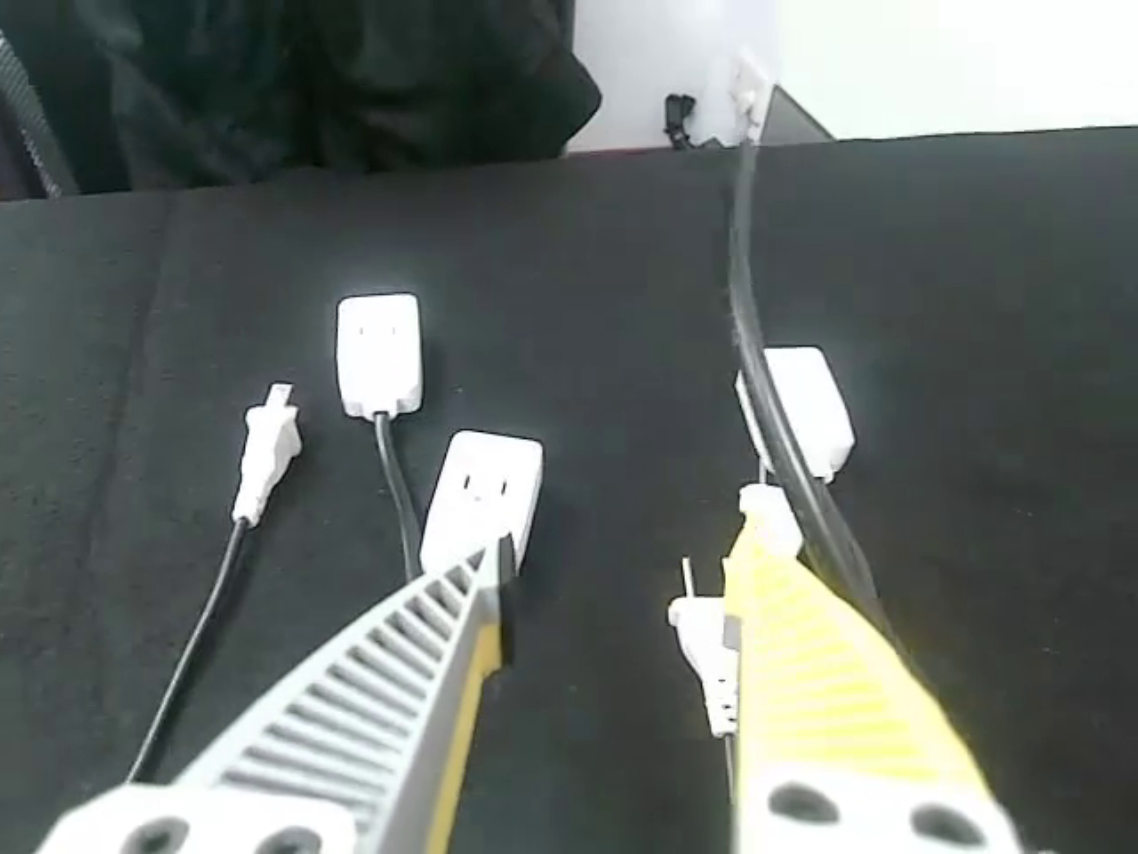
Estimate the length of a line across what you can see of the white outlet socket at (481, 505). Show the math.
Actual span ≈ 3.2 cm
Edges: (432, 496), (531, 516)
Span in the image = √((531 - 432)² + (516 - 496)²) = 101 px
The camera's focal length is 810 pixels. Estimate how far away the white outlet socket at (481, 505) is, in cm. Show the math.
Depth = focal length · actual span / span in the image = 810 · 3.2 / 101 = 25.7 cm
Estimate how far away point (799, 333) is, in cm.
34.9
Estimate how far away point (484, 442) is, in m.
0.264
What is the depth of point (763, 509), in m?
0.265
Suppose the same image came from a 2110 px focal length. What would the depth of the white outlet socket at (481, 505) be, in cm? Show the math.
Depth = focal length · actual span / span in the image = 2110 · 3.2 / 101 = 66.9 cm
